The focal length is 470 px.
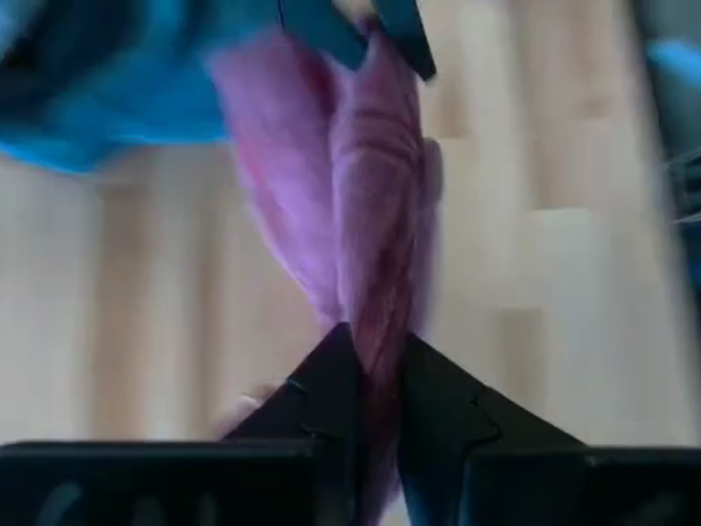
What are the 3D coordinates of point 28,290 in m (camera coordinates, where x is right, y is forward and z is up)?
(-0.214, 0.305, -0.018)

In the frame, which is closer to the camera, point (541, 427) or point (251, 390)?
point (541, 427)

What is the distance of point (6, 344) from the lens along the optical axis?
0.296 m

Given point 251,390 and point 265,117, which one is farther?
point 251,390

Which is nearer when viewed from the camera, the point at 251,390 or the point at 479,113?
the point at 251,390

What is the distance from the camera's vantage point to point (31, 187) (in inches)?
12.58

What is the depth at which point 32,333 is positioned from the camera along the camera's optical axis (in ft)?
0.981

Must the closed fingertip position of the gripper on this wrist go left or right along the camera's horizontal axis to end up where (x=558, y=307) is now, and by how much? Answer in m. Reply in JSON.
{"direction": "right", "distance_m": 0.135}

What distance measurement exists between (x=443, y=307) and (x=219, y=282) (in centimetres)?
15.1

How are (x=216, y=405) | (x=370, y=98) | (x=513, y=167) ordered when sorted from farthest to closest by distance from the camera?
(x=513, y=167) > (x=216, y=405) > (x=370, y=98)

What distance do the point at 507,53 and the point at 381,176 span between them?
12.90 inches

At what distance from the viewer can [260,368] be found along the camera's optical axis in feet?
0.998

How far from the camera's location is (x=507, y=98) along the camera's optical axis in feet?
1.178

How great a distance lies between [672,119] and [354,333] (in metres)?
0.389

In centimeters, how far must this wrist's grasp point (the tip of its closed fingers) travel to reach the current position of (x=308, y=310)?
20.7

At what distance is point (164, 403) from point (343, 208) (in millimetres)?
252

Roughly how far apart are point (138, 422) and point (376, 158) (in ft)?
0.880

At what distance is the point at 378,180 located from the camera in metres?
0.096

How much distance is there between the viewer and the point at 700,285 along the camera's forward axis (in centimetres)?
33.5

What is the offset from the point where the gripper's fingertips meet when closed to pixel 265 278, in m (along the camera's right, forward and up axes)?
(-0.064, 0.208, 0.010)

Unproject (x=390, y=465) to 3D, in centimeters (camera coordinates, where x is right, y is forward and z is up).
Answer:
(0.7, 8.3, -3.6)

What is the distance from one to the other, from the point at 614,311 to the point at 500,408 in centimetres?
30.5

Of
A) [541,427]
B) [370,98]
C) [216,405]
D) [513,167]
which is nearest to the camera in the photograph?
[541,427]

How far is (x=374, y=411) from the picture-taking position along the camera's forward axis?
0.084 metres

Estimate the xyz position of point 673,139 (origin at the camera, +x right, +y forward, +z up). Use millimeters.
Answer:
(243, 361, 93)

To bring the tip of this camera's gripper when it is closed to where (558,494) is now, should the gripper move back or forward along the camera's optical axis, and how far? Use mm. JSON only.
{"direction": "back", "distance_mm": 68}

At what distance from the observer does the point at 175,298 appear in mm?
310
